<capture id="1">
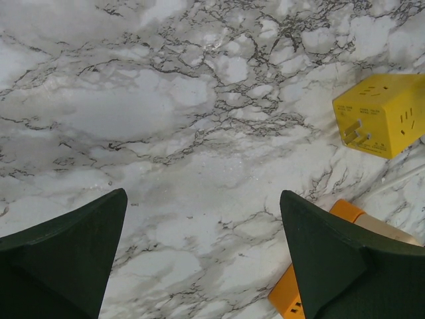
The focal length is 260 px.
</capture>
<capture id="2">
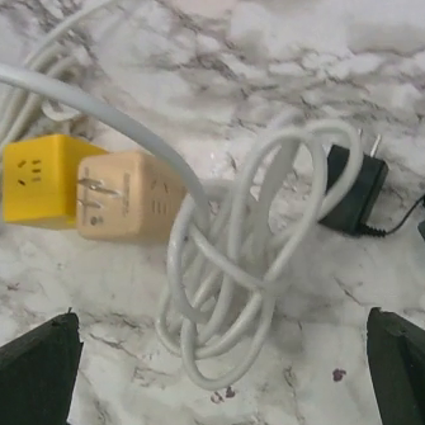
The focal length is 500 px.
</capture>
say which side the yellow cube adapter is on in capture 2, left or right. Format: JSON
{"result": "left"}
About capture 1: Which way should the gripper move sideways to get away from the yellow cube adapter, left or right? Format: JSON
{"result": "left"}
